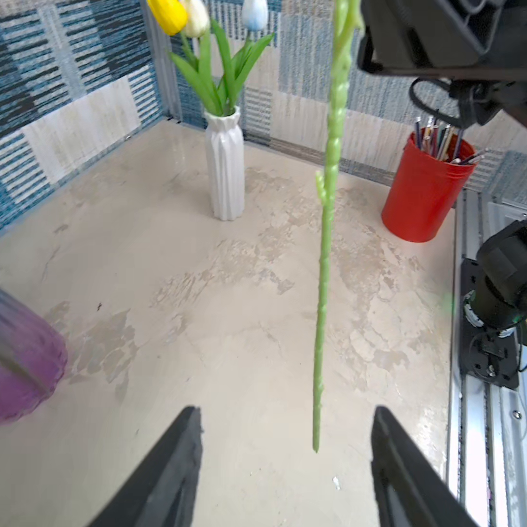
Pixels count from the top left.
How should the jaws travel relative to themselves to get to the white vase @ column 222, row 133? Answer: Left: 98 millimeters / up: 4 millimeters / forward: 427 millimeters.
